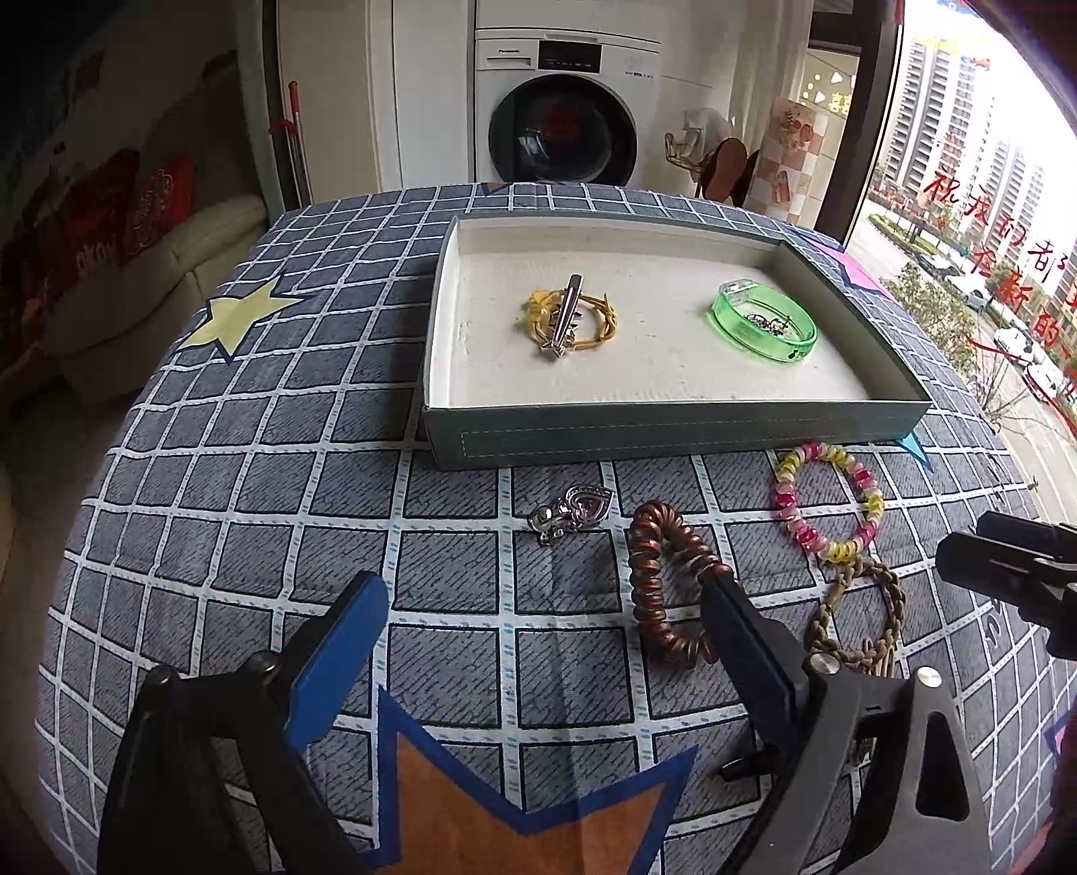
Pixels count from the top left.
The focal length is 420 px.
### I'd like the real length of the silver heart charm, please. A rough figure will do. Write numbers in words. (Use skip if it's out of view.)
three centimetres

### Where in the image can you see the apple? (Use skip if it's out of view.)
skip

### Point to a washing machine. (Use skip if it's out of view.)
(x=565, y=108)

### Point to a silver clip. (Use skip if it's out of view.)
(x=569, y=316)

